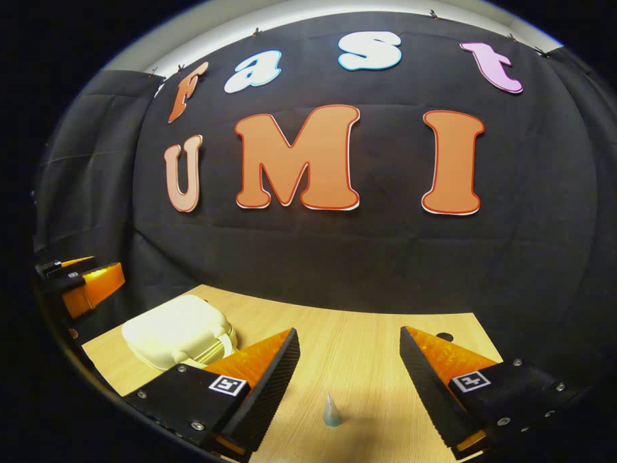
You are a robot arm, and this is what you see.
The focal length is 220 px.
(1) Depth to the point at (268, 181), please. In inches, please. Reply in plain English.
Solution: The camera is 23.4 inches from the point at (268, 181).
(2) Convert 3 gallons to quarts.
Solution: 3 gallons is equal to 12 quarts.
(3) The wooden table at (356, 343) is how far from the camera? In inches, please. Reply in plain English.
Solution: 19.2 inches or so.
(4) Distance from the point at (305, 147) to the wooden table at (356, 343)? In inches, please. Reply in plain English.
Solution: Close to 23.5 inches.
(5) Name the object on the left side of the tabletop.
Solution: A small pale case
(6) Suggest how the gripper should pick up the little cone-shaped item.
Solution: Gently, by its wider lower part
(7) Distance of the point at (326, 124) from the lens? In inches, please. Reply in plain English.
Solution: About 19.4 inches from the camera.
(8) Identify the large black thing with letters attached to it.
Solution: A black cloth backdrop
